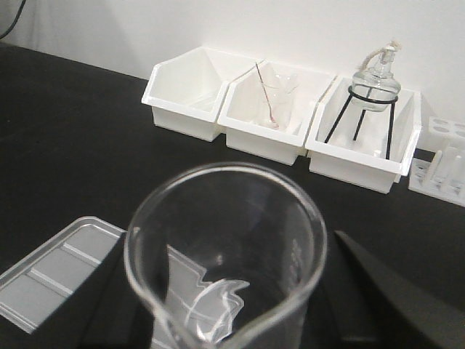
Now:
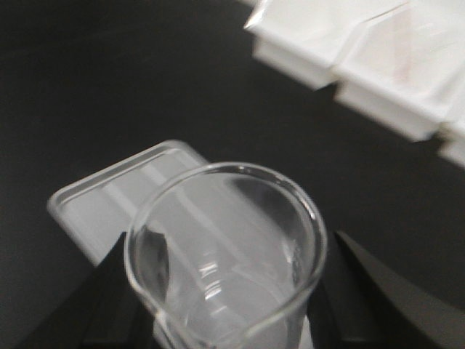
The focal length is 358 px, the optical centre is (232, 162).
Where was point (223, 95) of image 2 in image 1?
[127, 165]
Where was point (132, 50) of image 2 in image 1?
[36, 146]
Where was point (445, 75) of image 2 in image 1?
[301, 108]
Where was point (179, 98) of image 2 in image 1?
[87, 177]
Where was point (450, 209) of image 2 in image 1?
[320, 207]
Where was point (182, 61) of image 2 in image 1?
[85, 145]
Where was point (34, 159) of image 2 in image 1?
out of view
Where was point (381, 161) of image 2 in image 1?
hidden
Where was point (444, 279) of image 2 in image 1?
hidden
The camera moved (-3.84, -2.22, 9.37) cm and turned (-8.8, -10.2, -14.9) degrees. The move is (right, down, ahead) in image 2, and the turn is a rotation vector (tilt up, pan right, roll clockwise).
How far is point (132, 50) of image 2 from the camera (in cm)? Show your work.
Match in image 1: (36, 146)
Lens distortion: small
Corrected for the turn = (36, 146) rotated by (8.8, 10.2, 14.9) degrees = (124, 54)
Parallax in x = 124 - 132 = -8 px, too small to triangulate
Estimated depth ≈ 54.5 cm
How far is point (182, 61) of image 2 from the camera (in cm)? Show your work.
Match in image 1: (85, 145)
Lens distortion: small
Corrected for the turn = (85, 145) rotated by (8.8, 10.2, 14.9) degrees = (168, 63)
Parallax in x = 168 - 182 = -14 px
Pixels from centre = 168 - 232 = -64 px
Depth = (focal length · move right - pixels from centre · move ahead) / parallax = (358 · (-3.84) - (-64) · 9.37) / (-14) = (-1374.72 - (-599.68)) / (-14) = -775.04 / (-14) = 55.4 cm
